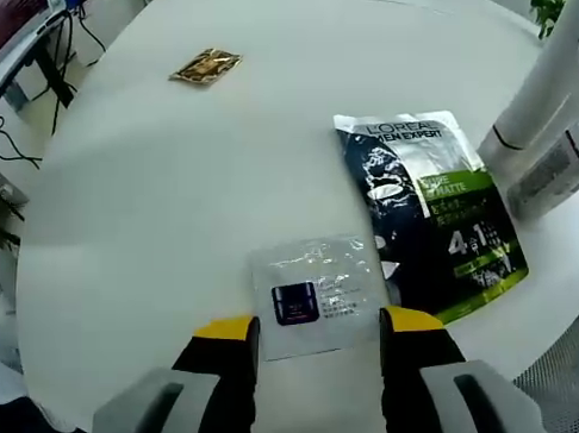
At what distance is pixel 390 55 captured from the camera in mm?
227

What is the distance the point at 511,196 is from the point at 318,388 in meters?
0.196

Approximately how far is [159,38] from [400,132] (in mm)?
376

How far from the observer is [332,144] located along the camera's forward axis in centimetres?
17.4

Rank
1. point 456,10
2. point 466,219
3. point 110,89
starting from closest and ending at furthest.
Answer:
1. point 466,219
2. point 110,89
3. point 456,10

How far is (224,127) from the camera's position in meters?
0.185

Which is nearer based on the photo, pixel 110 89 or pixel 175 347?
pixel 175 347

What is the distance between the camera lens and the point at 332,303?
0.427 feet

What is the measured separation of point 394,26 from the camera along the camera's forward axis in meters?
0.267

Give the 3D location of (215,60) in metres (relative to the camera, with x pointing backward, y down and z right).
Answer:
(-0.227, -0.167, -0.085)

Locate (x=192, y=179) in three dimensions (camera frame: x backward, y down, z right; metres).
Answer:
(-0.167, -0.025, -0.069)

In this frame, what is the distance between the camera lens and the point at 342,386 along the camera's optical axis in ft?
0.364

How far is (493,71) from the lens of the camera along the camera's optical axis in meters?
0.230

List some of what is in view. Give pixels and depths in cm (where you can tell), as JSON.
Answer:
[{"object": "small clear sachet", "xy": [318, 290]}, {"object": "potted plant", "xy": [545, 4]}, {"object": "black-and-green sachet", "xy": [431, 209], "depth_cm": 14.4}, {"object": "gold sachet", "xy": [207, 66], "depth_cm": 22.3}, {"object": "white table", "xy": [163, 195], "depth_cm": 16.3}]

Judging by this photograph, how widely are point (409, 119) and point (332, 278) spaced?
143 mm

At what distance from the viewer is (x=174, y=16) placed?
0.324m

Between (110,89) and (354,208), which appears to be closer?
(354,208)

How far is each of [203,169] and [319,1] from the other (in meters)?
0.372
